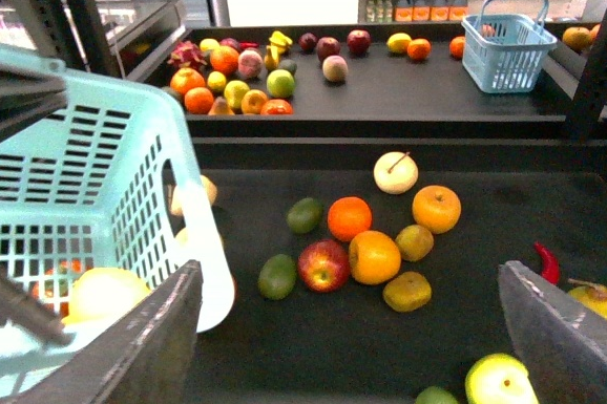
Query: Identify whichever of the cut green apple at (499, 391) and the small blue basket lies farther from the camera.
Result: The small blue basket.
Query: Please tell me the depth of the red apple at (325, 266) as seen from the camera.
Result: Approx. 0.654 m.
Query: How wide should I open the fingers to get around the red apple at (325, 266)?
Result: Approx. 0.082 m.
